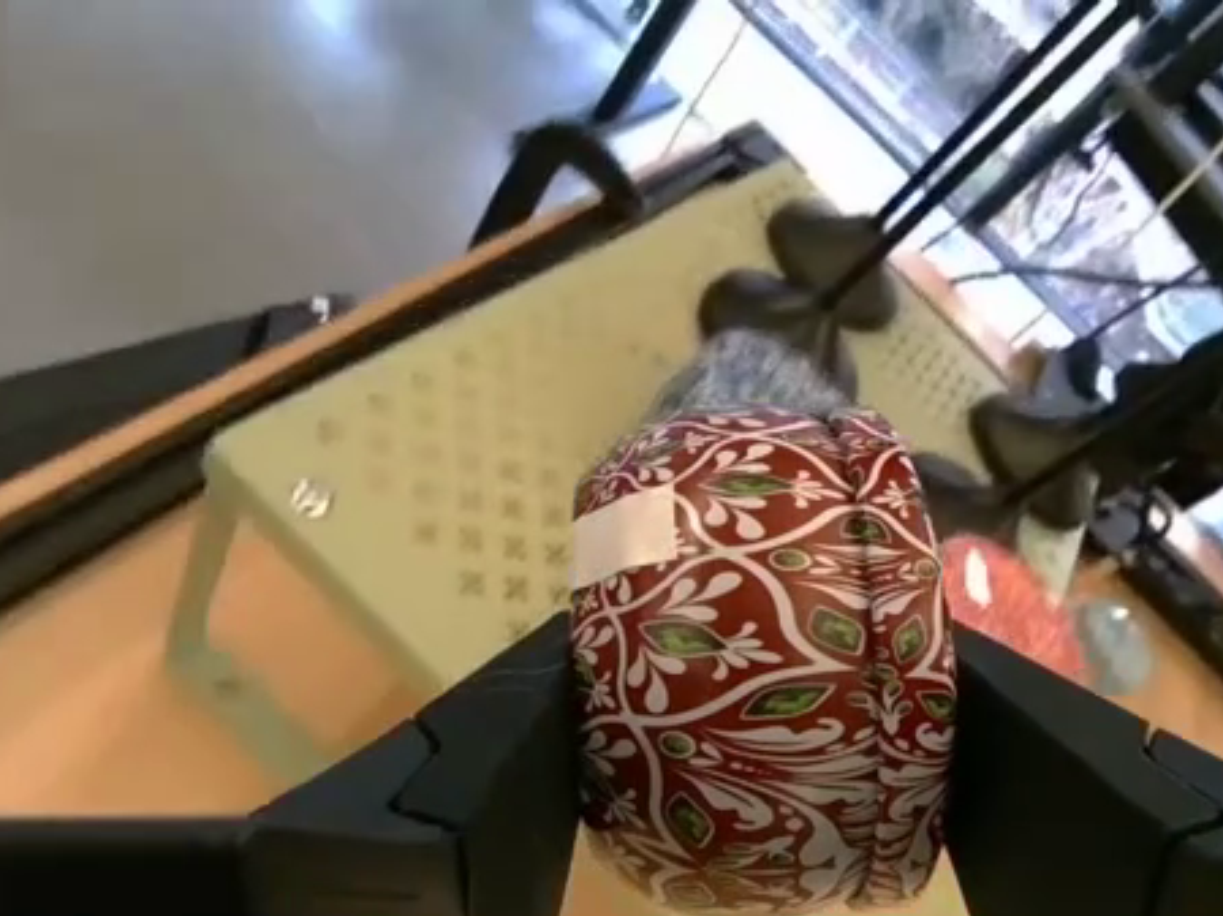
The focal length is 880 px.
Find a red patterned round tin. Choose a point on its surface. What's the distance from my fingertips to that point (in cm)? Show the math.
Where the fingertips would meet: pixel (750, 652), depth ≈ 11.0 cm
Red patterned round tin: pixel (754, 653), depth ≈ 8.4 cm
Ahead = object depth - fingertip depth = 8.4 - 11.0 = -2.6 cm
Right of the fingertips ≈ -0.2 cm
Down from the fingertips ≈ -0.4 cm
Distance = sqrt(ahead^2 + right^2 + down^2) = sqrt((-2.6)^2 + (-0.2)^2 + (-0.4)^2) = 2.6 cm
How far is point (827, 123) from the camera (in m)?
3.034
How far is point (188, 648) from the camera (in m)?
0.290
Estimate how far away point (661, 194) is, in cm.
56.7
